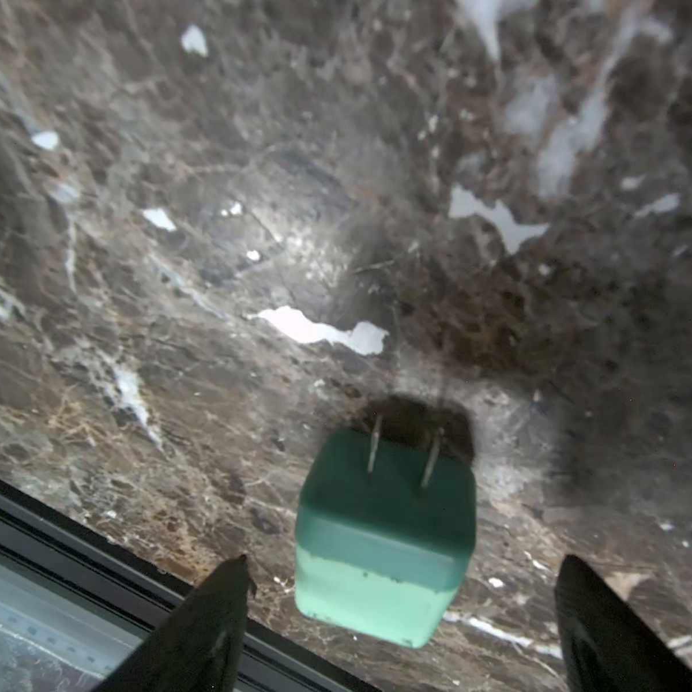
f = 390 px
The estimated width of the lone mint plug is 4.1cm.
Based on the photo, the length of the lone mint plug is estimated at 5.9cm.
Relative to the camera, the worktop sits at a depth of 9.2cm.
